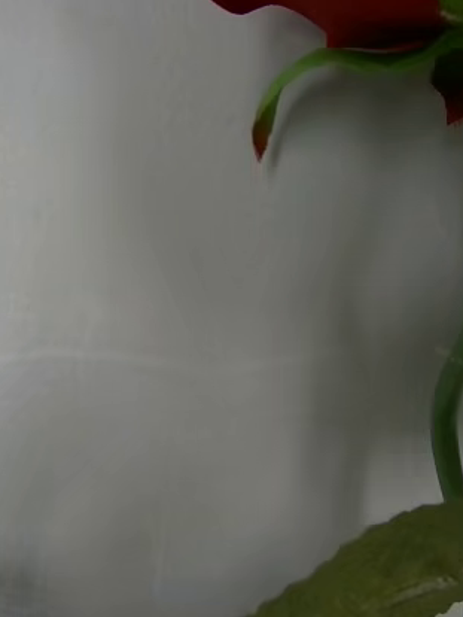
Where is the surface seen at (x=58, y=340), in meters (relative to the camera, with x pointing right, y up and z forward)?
(-0.033, -0.006, 0.111)

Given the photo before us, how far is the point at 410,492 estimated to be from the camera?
0.12 meters

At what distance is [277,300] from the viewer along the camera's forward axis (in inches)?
4.47

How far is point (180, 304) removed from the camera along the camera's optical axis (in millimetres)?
112

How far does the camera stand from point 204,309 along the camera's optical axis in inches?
4.43

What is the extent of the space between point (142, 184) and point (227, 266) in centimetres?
2.2

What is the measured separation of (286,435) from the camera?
0.390ft

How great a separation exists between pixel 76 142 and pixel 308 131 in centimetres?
4.2

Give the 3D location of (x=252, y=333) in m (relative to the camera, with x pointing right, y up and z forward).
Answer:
(0.004, -0.005, 0.114)

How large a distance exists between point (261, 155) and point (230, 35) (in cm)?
2.1

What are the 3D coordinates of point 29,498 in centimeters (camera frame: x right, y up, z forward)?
(-4.1, -3.9, 11.7)

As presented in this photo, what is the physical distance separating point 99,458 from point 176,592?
0.116 ft

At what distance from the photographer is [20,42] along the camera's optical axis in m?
0.10

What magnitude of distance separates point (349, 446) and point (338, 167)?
56 millimetres

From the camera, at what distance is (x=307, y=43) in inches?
4.15

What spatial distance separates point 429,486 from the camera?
0.12m

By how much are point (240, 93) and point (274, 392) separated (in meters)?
0.06

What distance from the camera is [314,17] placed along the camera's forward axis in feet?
0.33
